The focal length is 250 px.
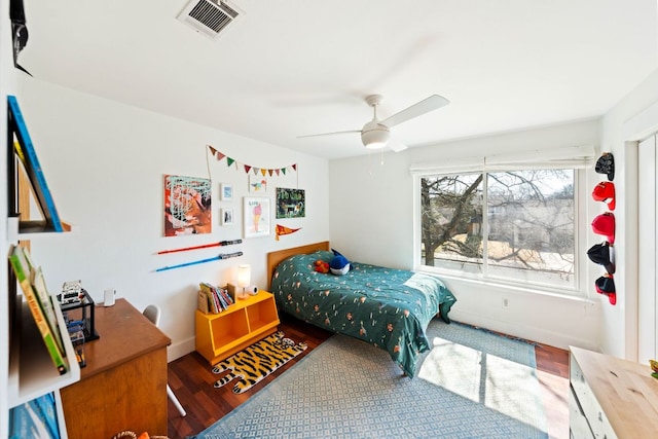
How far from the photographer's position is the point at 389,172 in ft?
12.1

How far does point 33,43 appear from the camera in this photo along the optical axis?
1318mm

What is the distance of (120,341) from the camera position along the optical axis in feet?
4.30

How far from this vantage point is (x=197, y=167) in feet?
8.27

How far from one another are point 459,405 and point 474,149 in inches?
104

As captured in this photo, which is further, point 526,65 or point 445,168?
point 445,168

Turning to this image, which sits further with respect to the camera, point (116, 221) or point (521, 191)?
point (521, 191)

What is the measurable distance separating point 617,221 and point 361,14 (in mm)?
2573

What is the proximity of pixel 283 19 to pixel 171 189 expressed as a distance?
1.81 meters

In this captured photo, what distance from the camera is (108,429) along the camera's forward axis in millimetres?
1148

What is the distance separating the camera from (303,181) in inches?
150

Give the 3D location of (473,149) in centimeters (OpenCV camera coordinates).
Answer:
(176, -85, 306)

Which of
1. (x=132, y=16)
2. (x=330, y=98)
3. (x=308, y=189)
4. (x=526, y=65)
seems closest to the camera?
(x=132, y=16)

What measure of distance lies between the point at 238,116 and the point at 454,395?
299 cm

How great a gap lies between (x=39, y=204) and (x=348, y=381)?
222cm

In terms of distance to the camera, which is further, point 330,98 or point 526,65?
point 330,98

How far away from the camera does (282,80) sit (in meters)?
1.72

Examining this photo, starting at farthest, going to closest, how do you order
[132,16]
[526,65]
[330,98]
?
[330,98]
[526,65]
[132,16]

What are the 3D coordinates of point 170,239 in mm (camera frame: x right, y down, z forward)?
(-1486, 183, 2352)

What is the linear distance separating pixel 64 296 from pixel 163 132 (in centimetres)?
150

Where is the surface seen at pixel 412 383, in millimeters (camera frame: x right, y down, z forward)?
(699, 1373, 2098)

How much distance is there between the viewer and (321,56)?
4.78 ft

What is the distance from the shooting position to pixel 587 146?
2.44m
